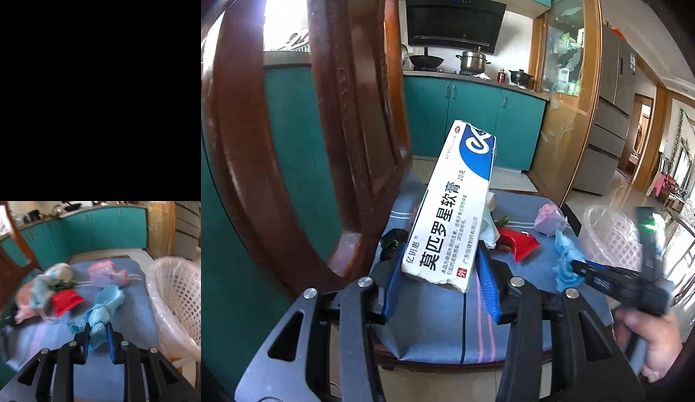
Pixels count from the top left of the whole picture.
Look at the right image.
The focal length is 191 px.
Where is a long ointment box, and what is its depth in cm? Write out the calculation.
Position in the image: (451, 206)
Edge pixels: (424, 195), (483, 212)
Apparent size = sqrt((483 - 424)^2 + (212 - 195)^2) = 61 px
Physical size ≈ 4.0 cm
Distance = focal length * physical size / apparent size = 191 * 4.0 / 61 = 12.5 cm
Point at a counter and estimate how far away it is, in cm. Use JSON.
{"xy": [436, 73], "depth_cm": 127.4}
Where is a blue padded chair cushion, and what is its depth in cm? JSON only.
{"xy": [442, 312], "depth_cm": 22.1}
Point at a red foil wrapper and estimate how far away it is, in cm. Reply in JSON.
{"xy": [520, 244], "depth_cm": 29.7}
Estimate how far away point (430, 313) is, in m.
0.218
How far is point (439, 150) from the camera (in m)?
1.656
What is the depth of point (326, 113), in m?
0.154
